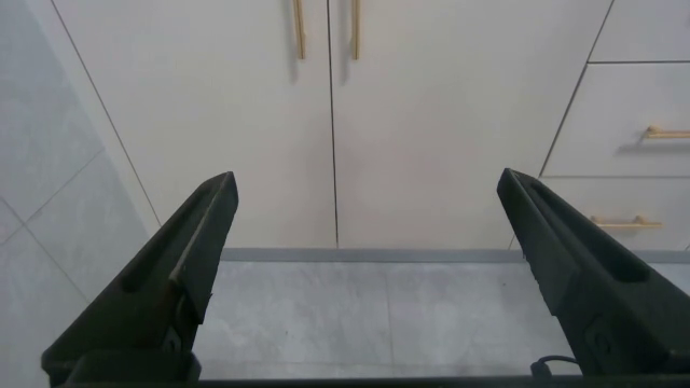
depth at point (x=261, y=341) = 825mm
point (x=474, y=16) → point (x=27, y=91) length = 676mm
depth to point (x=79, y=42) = 541mm
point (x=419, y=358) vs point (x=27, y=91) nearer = point (x=27, y=91)
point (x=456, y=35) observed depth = 537mm
